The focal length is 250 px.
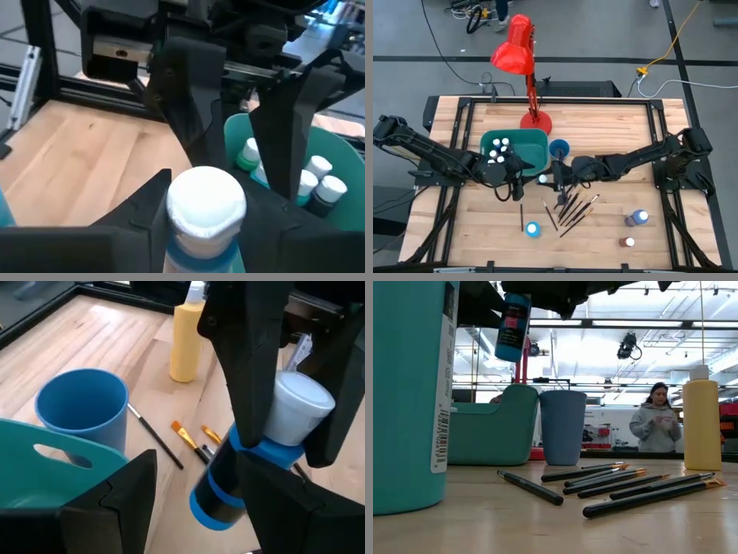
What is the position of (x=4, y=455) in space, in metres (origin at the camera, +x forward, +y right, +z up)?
(0.224, -0.167, -0.035)

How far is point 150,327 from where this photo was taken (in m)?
0.557

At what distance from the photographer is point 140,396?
0.411 meters

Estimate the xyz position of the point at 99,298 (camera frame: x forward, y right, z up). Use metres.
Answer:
(0.622, -0.213, 0.306)

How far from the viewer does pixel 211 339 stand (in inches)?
5.60

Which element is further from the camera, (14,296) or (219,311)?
(14,296)

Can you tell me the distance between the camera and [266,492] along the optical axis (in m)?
0.079

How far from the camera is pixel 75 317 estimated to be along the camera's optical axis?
55.4 cm

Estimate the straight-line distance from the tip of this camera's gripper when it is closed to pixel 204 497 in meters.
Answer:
0.034

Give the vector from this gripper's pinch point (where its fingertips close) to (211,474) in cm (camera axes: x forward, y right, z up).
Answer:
(1.9, 0.8, -1.0)

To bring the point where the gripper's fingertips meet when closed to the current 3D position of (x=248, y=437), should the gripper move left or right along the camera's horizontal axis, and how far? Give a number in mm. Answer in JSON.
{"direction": "right", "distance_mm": 18}

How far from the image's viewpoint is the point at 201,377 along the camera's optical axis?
0.461m

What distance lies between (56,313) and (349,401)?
2.045 feet

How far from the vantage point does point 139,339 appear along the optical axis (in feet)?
1.709

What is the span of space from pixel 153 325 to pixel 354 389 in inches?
20.61

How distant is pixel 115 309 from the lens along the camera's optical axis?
0.596 meters

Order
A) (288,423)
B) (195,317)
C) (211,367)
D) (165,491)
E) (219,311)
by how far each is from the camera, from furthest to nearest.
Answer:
(211,367) > (195,317) > (165,491) > (219,311) > (288,423)

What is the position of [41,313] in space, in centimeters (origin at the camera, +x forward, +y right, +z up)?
(53.0, -31.1, 23.0)

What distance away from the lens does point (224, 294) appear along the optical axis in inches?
4.61

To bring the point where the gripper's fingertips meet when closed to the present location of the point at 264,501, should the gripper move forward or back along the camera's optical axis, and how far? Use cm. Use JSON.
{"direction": "back", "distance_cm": 2.9}

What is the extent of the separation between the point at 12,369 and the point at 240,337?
44.7cm

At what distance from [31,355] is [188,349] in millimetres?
299

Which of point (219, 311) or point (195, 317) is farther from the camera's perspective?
point (195, 317)

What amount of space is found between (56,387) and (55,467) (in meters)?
0.080

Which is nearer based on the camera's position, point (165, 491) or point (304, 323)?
point (304, 323)

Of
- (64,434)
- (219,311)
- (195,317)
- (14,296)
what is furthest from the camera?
(14,296)
